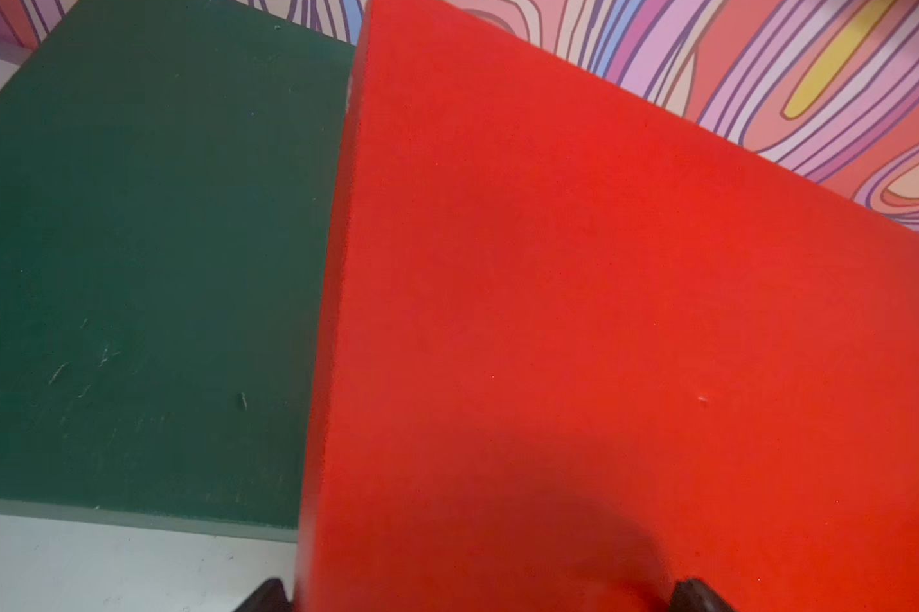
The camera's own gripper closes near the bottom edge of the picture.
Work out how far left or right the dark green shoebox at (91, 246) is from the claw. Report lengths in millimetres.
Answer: To line the gripper up with the dark green shoebox at (91, 246), it needs to move 193 mm to the left.
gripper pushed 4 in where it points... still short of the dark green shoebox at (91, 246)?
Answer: yes
